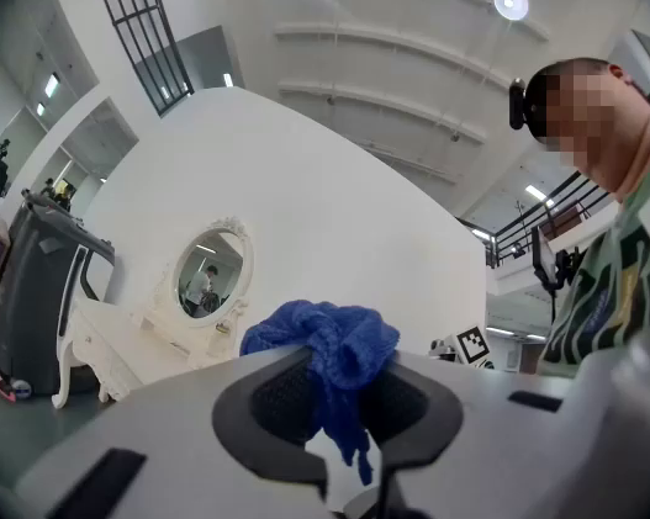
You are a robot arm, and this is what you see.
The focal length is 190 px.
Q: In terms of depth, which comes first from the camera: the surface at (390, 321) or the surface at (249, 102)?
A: the surface at (390, 321)
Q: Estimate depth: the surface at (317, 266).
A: 1074 mm
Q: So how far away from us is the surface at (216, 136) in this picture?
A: 1531 mm
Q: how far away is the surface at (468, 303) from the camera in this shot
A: 1003 mm
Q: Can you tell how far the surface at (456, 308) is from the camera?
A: 991 mm
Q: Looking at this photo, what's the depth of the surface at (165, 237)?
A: 1109 mm
